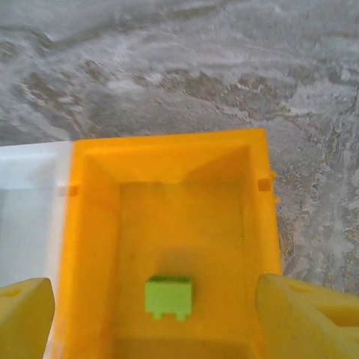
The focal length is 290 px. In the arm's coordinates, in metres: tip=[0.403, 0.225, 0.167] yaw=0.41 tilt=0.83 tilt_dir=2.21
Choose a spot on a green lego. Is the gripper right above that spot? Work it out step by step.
Green lego: pixel (169, 297)
Where the gripper would land: (193, 288)
Error right in the picture ~ -0.016 m
Error up in the picture ~ -0.004 m
Picture right, in the arm's axes = (cos(yaw), sin(yaw)) = (cos(0.41), sin(0.41)) = (0.917, 0.399)
Picture up, in the arm's axes = (-sin(yaw), cos(yaw)) = (-0.399, 0.917)
Move = error right * picture right + error up * picture up = -0.016 * (0.917, 0.399) + (-0.004) * (-0.399, 0.917) = (-0.013, -0.010) m
New position = tip + move = (0.403, 0.225) + (-0.013, -0.010) = (0.390, 0.215) m
Distance to move = sqrt((-0.013)**2 + (-0.010)**2) = 0.016 m
Lined up (within 0.02 m)? 0.016 < 0.02, so yes
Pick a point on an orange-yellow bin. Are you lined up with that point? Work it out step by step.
Orange-yellow bin: pixel (264, 210)
Where the gripper would land: (193, 288)
Error right in the picture ~ 0.045 m
Error up in the picture ~ 0.039 m
Picture right, in the arm's axes = (cos(yaw), sin(yaw)) = (cos(0.41), sin(0.41)) = (0.917, 0.399)
Picture up, in the arm's axes = (-sin(yaw), cos(yaw)) = (-0.399, 0.917)
Move = error right * picture right + error up * picture up = 0.045 * (0.917, 0.399) + 0.039 * (-0.399, 0.917) = (0.026, 0.054) m
New position = tip + move = (0.403, 0.225) + (0.026, 0.054) = (0.429, 0.279) m
Distance to move = sqrt(0.026**2 + 0.054**2) = 0.060 m
Lined up (within 0.02 m)? 0.060 >= 0.02, so no
